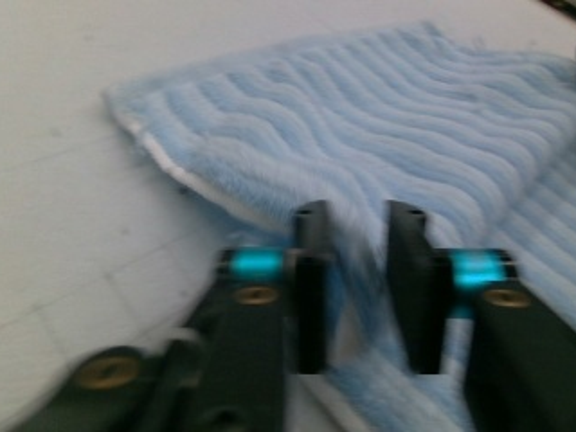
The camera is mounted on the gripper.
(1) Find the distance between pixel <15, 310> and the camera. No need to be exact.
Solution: About 118 millimeters.
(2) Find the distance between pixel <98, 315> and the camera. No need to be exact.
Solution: About 122 millimeters.
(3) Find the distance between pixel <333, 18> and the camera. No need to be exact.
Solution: About 285 millimeters.
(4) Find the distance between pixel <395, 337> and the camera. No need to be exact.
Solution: About 115 millimeters.
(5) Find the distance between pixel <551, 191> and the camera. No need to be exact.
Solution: About 210 millimeters.
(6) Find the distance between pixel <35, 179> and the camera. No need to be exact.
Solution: About 148 millimeters.
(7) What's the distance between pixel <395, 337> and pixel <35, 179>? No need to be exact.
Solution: About 137 millimeters.
